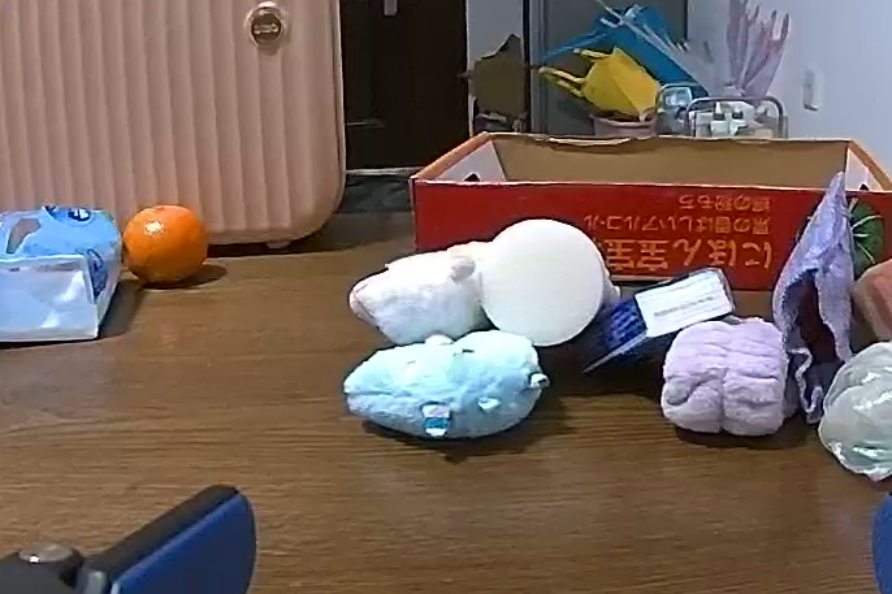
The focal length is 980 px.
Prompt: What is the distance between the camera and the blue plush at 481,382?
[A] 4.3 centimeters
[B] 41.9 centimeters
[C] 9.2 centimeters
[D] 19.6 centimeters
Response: [B] 41.9 centimeters

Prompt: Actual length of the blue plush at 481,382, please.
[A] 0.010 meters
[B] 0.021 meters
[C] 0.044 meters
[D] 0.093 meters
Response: [D] 0.093 meters

